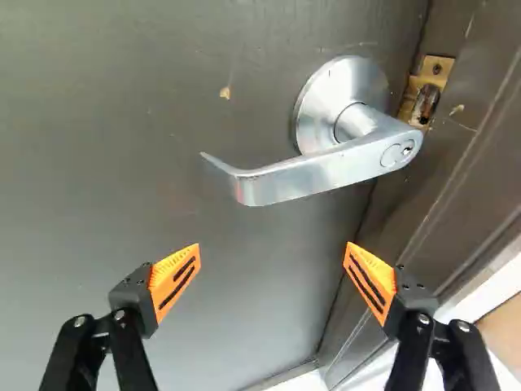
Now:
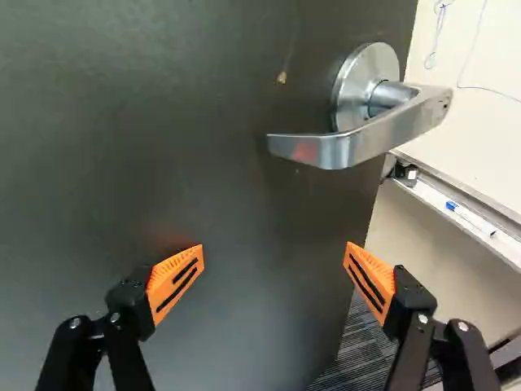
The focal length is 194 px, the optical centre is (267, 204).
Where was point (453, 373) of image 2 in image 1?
on the gripper
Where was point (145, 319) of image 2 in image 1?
on the gripper
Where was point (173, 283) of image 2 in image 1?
on the gripper
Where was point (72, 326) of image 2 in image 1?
on the gripper
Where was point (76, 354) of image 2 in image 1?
on the gripper
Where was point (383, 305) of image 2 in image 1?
on the gripper
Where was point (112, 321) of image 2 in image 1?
on the gripper
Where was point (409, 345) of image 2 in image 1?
on the gripper
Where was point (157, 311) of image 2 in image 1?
on the gripper
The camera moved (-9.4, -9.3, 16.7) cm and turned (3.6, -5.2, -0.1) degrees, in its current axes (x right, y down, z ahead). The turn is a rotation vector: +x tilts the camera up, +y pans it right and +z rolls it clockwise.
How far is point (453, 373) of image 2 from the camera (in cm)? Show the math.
Match in image 1: it moves with the camera, so can't triangulate
Depth by eye ≈ 9.0 cm
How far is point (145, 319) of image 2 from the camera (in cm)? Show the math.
Match in image 1: it moves with the camera, so can't triangulate
Depth by eye ≈ 11.4 cm
